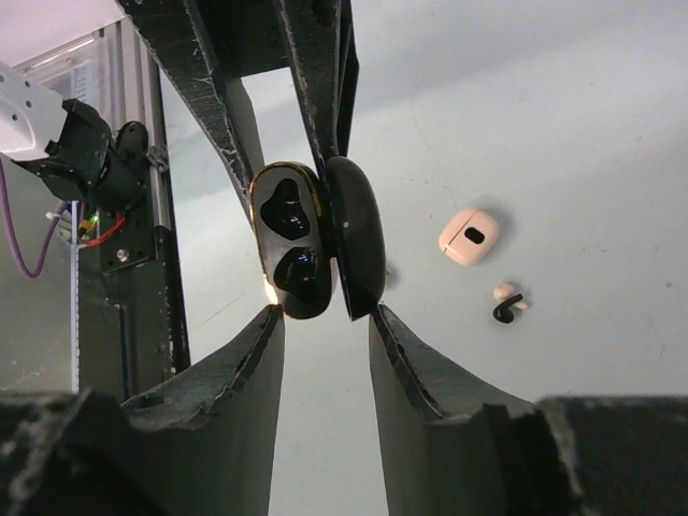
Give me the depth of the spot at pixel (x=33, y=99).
412 millimeters
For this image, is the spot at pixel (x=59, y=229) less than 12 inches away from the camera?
nope
